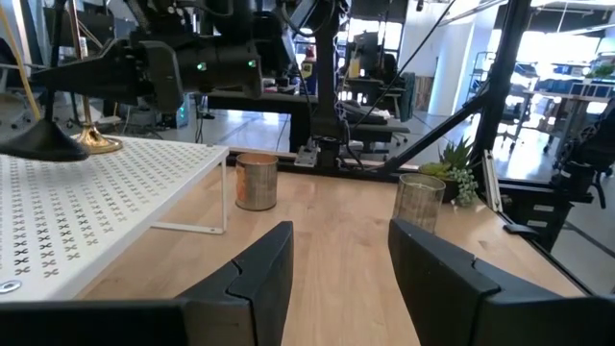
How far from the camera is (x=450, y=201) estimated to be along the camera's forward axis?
68.0cm

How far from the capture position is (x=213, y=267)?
15.91 inches

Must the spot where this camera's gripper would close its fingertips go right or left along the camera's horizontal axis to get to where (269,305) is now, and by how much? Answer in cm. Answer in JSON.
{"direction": "left", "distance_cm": 1.9}

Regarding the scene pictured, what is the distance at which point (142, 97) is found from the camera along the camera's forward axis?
0.937ft

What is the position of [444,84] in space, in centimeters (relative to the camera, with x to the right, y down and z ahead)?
(207.1, -142.1, 477.0)

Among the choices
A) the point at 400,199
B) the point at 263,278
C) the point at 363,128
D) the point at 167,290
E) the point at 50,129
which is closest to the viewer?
the point at 263,278

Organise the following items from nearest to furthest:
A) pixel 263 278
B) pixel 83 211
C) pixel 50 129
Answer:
pixel 263 278 < pixel 83 211 < pixel 50 129

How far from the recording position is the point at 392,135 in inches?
46.03

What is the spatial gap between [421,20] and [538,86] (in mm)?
1835

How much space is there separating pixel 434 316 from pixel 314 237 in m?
0.426

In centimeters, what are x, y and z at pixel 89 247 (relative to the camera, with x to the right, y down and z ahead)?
(-14.0, 4.5, 19.5)

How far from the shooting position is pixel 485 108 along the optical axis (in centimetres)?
70.6

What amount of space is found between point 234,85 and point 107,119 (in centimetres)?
399.9

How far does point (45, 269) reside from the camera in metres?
0.173

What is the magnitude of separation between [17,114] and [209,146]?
511.5 centimetres

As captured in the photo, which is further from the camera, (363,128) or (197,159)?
(363,128)

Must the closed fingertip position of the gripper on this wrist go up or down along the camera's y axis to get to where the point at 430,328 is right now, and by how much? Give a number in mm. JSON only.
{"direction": "down", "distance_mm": 19}

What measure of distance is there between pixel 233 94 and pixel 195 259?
0.778m

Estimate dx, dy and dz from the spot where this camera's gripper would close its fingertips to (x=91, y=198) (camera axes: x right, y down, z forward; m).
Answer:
(-0.193, 0.000, 0.149)

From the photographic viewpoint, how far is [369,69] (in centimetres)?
346.6

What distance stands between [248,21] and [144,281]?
32.2 cm

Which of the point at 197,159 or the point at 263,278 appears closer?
the point at 263,278

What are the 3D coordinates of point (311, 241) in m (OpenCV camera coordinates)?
(0.003, 0.102, 0.486)

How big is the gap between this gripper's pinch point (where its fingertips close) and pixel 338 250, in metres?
0.372

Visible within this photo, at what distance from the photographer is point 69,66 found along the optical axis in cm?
26.4

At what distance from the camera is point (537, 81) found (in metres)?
3.913

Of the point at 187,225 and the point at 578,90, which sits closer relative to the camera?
the point at 187,225
